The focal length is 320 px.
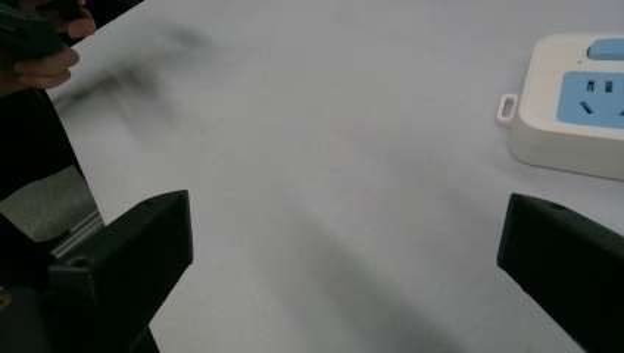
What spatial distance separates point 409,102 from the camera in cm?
21.3

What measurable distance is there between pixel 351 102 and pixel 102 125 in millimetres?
258

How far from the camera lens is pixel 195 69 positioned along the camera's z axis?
32.6 centimetres

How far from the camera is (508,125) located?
0.583ft

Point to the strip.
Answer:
(574, 111)

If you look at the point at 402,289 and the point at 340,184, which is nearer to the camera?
the point at 402,289

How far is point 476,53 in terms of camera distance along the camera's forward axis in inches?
8.59

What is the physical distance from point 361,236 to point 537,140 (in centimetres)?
9.5

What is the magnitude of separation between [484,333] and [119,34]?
0.534 m

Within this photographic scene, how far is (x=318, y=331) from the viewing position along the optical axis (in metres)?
0.152

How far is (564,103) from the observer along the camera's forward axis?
0.474 ft

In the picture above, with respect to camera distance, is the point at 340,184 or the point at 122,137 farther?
the point at 122,137

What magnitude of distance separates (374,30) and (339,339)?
0.236m

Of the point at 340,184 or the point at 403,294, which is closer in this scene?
the point at 403,294

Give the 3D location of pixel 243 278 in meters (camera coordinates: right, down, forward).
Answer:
(-0.038, 0.058, 0.179)

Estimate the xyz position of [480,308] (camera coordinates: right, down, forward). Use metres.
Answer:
(0.073, 0.057, 0.136)

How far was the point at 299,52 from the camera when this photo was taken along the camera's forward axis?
0.284 meters

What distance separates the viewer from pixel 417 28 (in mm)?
252
